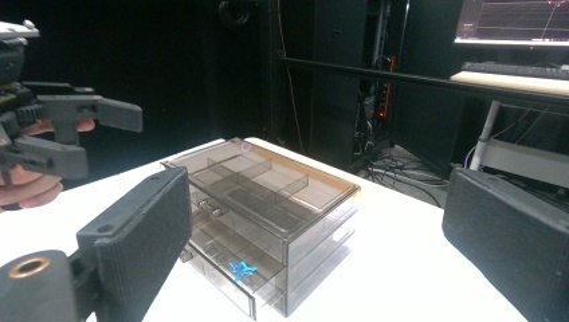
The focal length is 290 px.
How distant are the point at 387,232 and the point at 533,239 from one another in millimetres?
401

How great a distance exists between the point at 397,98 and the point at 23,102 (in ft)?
7.363

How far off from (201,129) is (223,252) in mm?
1055

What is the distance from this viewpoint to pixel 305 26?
1611 mm

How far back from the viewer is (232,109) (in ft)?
4.566

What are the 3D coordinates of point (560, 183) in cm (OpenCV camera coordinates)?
(130.2, 10.6, 136.7)

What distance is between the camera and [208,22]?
3.833 feet

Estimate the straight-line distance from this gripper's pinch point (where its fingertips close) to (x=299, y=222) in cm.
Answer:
17.9

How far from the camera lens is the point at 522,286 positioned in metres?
0.067

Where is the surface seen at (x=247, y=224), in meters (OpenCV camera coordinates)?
(-0.036, 0.064, 0.291)

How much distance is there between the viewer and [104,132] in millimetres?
1024

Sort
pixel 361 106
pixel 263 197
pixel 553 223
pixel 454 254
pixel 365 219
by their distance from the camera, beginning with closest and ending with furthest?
pixel 553 223 < pixel 263 197 < pixel 454 254 < pixel 365 219 < pixel 361 106

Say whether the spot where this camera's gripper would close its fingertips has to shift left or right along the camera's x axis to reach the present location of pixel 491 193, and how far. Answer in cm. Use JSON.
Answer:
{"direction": "right", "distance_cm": 4.5}

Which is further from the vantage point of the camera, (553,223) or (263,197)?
(263,197)

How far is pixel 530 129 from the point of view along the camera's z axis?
167.4 centimetres

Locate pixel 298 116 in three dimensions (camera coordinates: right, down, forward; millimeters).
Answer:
(91, -282, 1846)

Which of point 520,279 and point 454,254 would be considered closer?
point 520,279

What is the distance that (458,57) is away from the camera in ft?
5.433

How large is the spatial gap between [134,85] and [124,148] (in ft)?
0.784

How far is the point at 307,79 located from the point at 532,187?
4.969 feet

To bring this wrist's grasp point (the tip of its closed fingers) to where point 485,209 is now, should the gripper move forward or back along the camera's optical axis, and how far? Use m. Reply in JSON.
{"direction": "back", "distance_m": 0.036}

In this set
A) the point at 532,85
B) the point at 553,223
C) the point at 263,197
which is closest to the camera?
the point at 553,223

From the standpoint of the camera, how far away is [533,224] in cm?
6.4

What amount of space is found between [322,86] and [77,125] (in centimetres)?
163.2

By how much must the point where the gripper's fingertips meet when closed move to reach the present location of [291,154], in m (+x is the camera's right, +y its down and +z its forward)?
(0.010, -0.020, 0.588)

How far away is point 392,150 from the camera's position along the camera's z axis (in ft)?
7.783

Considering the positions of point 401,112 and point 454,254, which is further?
point 401,112
